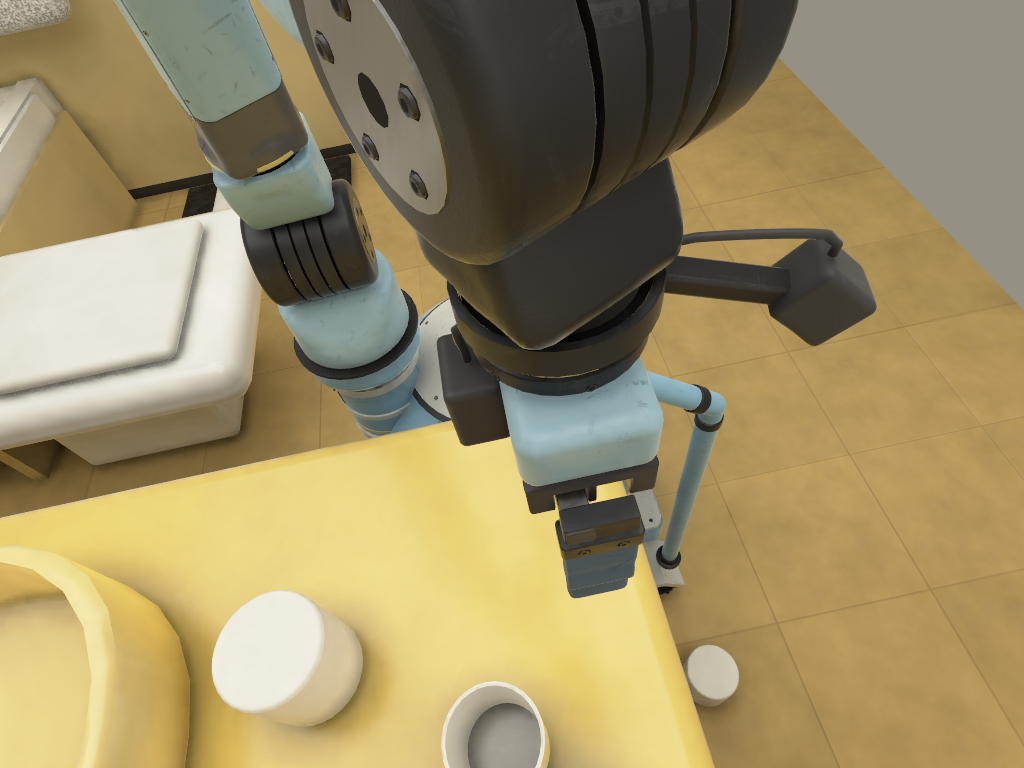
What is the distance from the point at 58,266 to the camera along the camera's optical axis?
1.573m

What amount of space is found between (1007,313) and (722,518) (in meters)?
1.127

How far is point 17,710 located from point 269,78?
646 millimetres

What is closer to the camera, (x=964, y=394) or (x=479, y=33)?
(x=479, y=33)

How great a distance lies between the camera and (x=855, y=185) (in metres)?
2.152

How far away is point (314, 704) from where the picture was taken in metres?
0.499

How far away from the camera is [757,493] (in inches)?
59.66

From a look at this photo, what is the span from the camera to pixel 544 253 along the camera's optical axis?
0.148 m

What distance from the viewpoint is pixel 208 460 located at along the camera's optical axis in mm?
1780

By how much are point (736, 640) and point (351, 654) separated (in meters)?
1.072

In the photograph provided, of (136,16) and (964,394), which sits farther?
(964,394)

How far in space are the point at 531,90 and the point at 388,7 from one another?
2.6cm

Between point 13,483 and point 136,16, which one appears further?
point 13,483

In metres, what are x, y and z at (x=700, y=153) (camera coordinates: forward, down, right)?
(2.371, -0.936, 0.766)

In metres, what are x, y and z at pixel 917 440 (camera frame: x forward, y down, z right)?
(1.548, 0.150, 1.075)

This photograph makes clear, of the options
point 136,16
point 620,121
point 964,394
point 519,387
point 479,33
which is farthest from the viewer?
point 964,394

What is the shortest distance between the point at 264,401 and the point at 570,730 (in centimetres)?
163.3

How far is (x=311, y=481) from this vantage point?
0.698 m

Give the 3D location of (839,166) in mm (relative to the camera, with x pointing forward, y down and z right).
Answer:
(2224, -829, 1248)

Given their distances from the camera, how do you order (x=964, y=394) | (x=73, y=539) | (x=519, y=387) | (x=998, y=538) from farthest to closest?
(x=964, y=394)
(x=998, y=538)
(x=73, y=539)
(x=519, y=387)

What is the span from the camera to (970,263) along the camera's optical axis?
1.875 metres

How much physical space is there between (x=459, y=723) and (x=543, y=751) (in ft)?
0.271

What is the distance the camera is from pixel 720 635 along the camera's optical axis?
1332 millimetres
